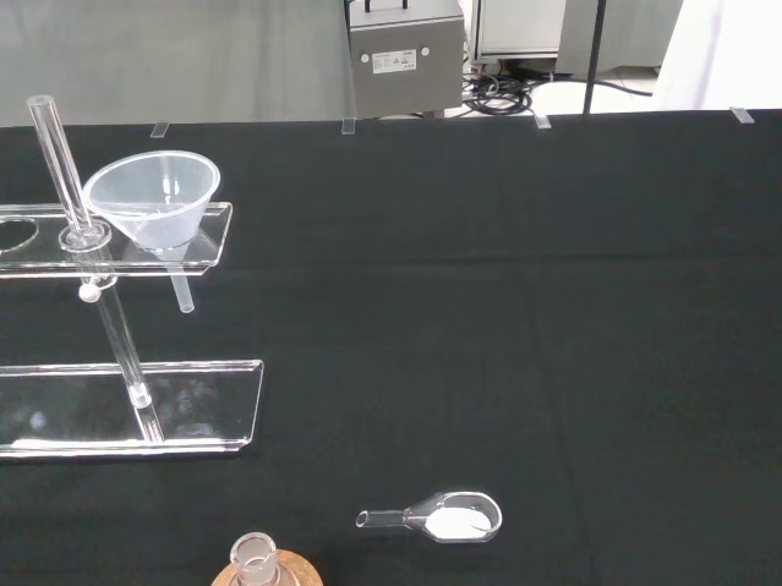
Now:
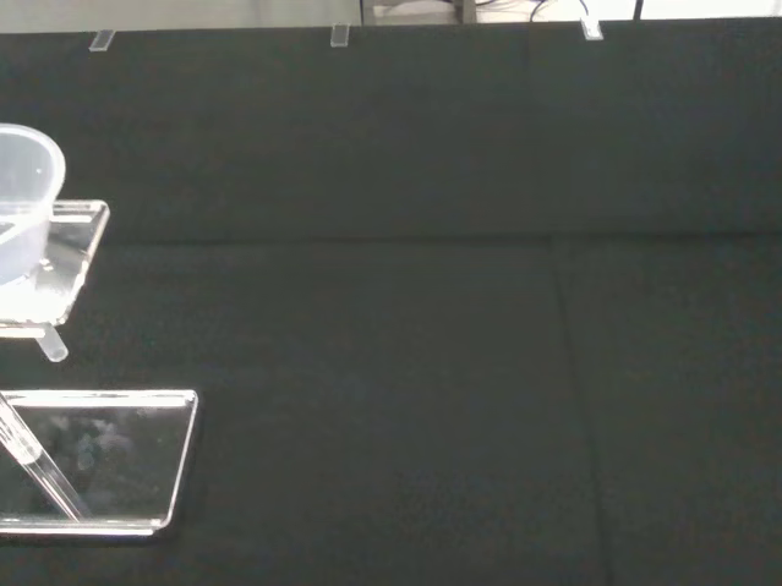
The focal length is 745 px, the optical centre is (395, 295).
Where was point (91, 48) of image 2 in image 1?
[151, 135]
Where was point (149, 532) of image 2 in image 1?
[237, 448]
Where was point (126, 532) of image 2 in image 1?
[220, 449]
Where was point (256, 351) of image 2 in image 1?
[302, 336]
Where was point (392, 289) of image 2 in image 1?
[400, 295]
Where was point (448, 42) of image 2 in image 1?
[432, 131]
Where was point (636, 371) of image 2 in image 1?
[581, 345]
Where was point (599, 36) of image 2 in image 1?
[548, 125]
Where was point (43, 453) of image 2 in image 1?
[152, 401]
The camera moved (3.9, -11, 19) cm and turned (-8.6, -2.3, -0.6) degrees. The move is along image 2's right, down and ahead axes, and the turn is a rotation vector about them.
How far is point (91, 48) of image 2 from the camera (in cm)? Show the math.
Match in image 1: (151, 135)
Lens distortion: small
With the camera's turn undone = (151, 135) rotated by (8.6, 2.3, 0.6) degrees = (176, 13)
Parallax in x = 176 − 91 = 85 px
Pixels from centre = 176 − 395 = -219 px
Depth = (focal length × move right − pixels from centre × move ahead) / parallax = (745 × 3.9 − (-219) × 19) / 85 = (2905.5 − (-4161)) / 85 = 7066.5 / 85 = 83.1 cm
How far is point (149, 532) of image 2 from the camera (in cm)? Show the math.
Match in image 1: (237, 448)
Lens distortion: small
With the camera's turn undone = (237, 448) rotated by (8.6, 2.3, 0.6) degrees = (270, 332)
Parallax in y = 332 − 532 = -200 px
Pixels from centre = 332 − 295 = 37 px
Depth = (focal length × move down − pixels from centre × move ahead) / parallax = (745 × (-11) − 37 × 19) / (-200) = (-8195 − 703) / (-200) = -8898 / (-200) = 44.5 cm
